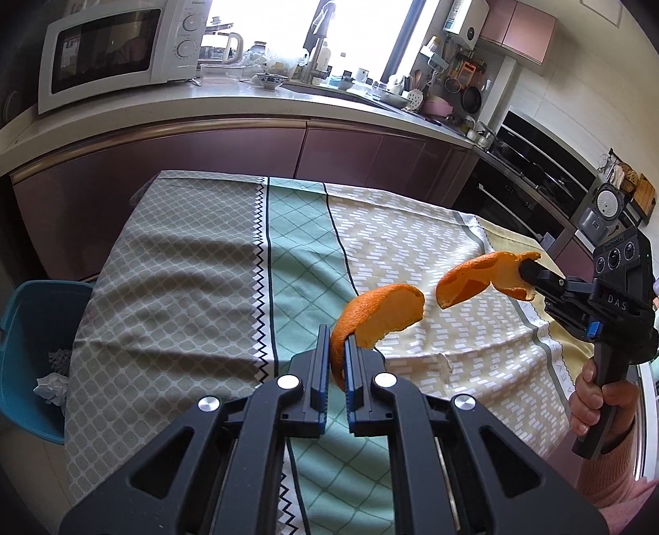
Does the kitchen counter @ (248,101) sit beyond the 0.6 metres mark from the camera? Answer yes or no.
No
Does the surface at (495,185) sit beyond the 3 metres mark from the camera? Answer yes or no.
No
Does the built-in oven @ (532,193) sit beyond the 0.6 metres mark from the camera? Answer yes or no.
Yes
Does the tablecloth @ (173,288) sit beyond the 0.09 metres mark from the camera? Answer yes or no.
Yes
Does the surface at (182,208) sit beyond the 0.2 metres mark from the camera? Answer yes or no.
Yes
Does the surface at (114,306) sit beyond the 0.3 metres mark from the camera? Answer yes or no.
No
